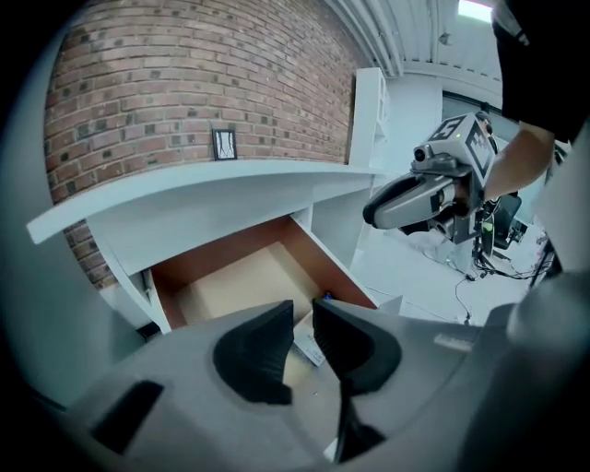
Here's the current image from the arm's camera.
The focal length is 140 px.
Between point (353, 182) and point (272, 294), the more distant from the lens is point (353, 182).
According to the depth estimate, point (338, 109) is 1084 millimetres from the camera.
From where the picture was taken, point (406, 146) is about 1757 millimetres away.
